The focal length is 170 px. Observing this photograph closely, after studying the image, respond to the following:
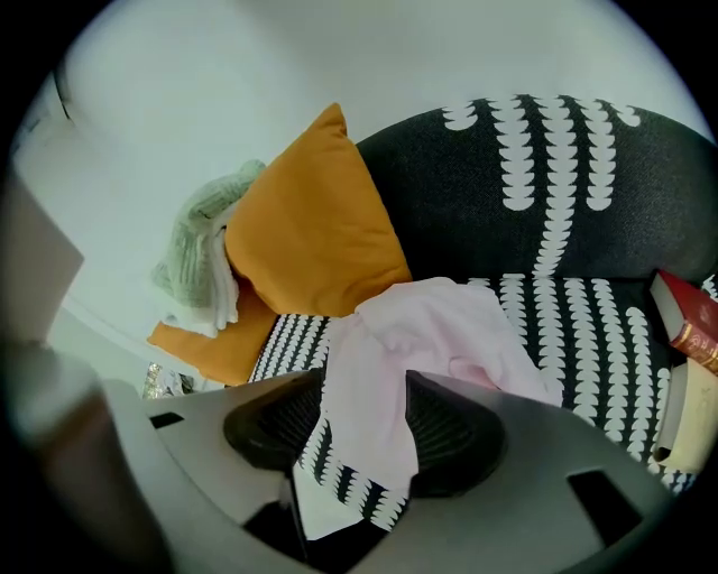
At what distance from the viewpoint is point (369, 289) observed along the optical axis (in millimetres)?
319

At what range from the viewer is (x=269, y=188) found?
0.731ft

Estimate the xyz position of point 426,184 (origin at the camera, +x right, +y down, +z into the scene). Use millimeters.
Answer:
(106, -164, 238)

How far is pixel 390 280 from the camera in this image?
0.311 meters

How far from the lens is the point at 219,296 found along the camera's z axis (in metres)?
0.360

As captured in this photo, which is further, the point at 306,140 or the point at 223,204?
the point at 223,204

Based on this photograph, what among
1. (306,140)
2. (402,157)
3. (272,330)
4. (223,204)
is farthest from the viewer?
(272,330)

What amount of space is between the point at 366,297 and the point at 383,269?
6.9cm

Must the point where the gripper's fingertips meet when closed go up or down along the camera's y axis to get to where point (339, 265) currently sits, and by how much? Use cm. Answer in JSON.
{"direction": "up", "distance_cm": 9.0}

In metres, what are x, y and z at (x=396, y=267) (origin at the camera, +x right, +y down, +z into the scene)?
(0.065, -0.035, 0.304)

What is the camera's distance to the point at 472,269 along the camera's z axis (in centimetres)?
31.5

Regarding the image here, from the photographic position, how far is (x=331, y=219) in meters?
0.240

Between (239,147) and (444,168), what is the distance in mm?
532

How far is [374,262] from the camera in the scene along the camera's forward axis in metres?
0.286

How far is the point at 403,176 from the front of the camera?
0.248 metres

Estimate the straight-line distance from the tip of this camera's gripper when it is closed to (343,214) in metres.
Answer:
0.208

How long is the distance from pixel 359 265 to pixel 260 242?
19.1 centimetres

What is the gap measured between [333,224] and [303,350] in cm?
36.5

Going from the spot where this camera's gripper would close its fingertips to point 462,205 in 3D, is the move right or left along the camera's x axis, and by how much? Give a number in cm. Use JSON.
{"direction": "right", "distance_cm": 16.9}

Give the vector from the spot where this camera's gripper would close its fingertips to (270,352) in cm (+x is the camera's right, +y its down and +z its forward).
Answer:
(-29.8, 17.1, 40.7)

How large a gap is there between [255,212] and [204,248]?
197 mm

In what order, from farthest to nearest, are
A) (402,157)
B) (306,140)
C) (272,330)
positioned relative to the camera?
(272,330) → (402,157) → (306,140)

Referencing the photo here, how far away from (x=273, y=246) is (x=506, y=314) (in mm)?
454

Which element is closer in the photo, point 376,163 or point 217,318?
point 376,163

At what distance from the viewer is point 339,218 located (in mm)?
240

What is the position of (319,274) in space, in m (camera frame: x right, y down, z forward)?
(-0.076, -0.023, 0.303)

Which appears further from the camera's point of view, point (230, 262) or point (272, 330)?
point (272, 330)
